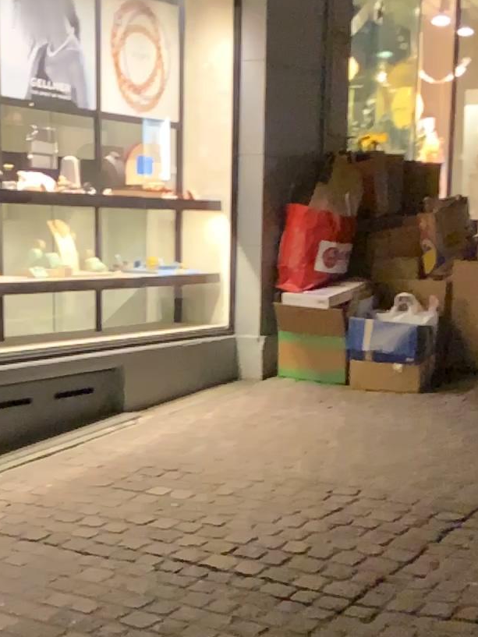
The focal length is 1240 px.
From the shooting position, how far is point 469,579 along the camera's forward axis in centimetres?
374

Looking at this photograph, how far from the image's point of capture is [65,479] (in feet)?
15.9

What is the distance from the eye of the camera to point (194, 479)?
15.8 ft

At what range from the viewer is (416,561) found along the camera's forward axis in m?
3.92

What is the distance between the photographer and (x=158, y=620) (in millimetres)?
3528

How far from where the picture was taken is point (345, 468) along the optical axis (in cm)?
495
